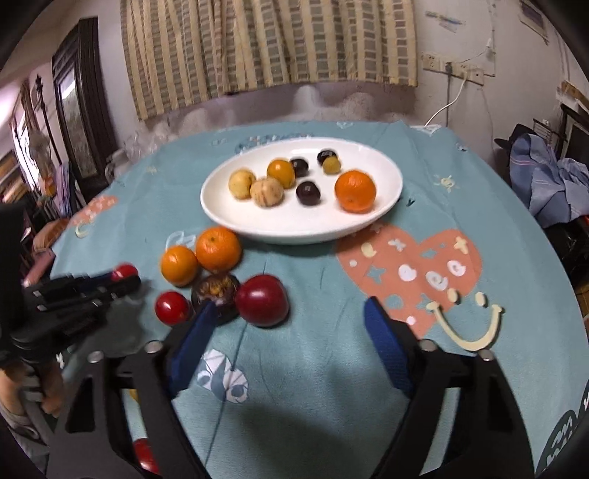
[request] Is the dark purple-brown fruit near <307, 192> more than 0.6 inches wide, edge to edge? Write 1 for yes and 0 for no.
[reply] 1
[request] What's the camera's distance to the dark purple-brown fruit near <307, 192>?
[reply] 25.4 centimetres
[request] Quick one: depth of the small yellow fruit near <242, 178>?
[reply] 27.5 centimetres
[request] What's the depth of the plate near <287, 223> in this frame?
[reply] 24.8 centimetres
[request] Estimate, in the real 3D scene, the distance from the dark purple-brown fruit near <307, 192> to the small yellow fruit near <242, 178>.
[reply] 8.7 centimetres
